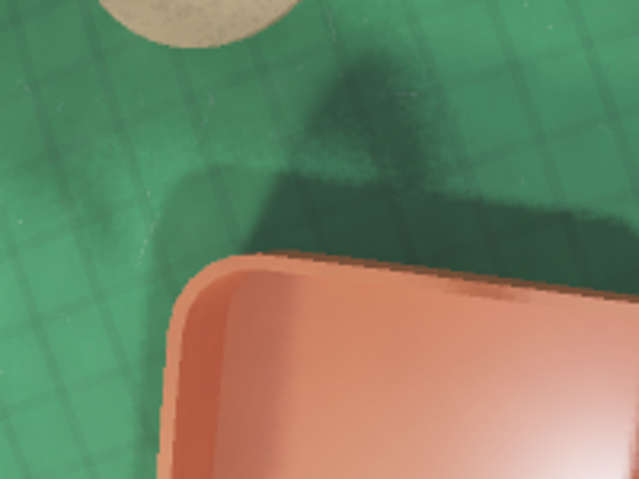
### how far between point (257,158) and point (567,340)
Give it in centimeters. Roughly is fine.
13 cm

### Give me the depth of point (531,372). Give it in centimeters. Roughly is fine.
29 cm

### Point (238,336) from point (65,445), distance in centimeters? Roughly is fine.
8 cm

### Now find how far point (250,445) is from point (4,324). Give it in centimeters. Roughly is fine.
11 cm

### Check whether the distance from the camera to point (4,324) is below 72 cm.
Yes

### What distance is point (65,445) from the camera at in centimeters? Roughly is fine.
31 cm

